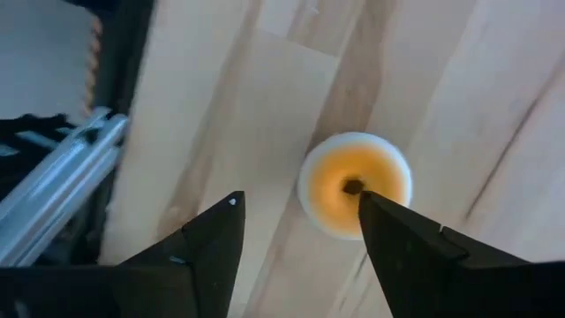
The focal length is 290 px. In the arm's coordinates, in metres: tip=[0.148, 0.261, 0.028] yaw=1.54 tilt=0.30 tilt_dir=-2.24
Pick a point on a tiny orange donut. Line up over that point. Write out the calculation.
Tiny orange donut: pixel (354, 185)
Where the gripper would land: (318, 186)
Offset right in the picture ≈ 0.017 m
Offset up in the picture ≈ 0.001 m
Picture right, in the arm's axes = (cos(yaw), sin(yaw)) = (cos(1.54), sin(1.54)) = (0.031, 1.000)
Picture up, in the arm's axes = (-sin(yaw), cos(yaw)) = (-1.000, 0.031)
Move = offset right · picture right + offset up · picture up = 0.017 · (0.031, 1.000) + 0.001 · (-1.000, 0.031) = (0.000, 0.017) m
New position = tip + move = (0.148, 0.261) + (0.000, 0.017) = (0.148, 0.278) m
Distance to move = √(0.000² + 0.017²) = 0.017 m
Lined up already (within 0.02 m)? 0.017 < 0.02, so yes
